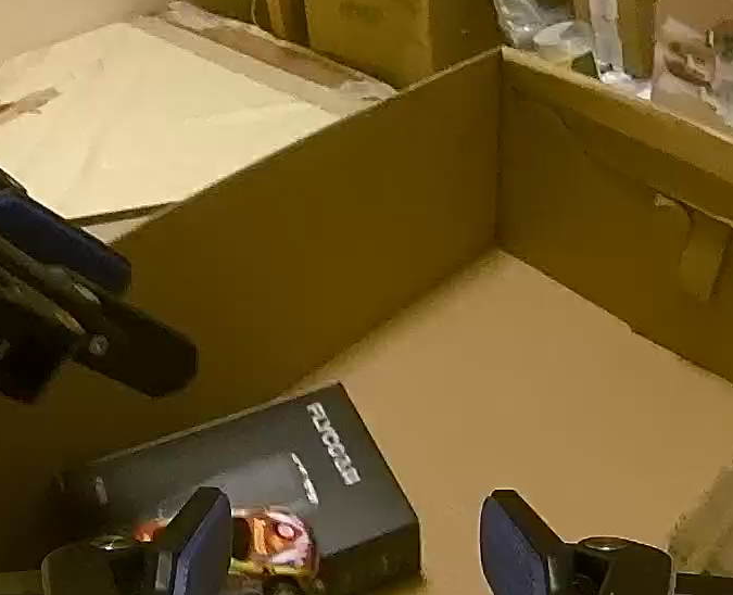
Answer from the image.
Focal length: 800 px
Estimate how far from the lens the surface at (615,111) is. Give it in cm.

35.6cm

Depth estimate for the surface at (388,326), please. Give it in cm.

43.1cm

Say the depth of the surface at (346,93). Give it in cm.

122.2cm

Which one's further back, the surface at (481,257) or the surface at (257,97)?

the surface at (257,97)

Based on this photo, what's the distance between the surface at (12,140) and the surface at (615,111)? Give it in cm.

113.7cm

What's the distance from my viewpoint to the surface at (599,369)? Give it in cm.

39.7cm

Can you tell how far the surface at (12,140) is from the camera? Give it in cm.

123.6cm

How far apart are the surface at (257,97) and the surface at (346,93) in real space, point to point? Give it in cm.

14.4cm

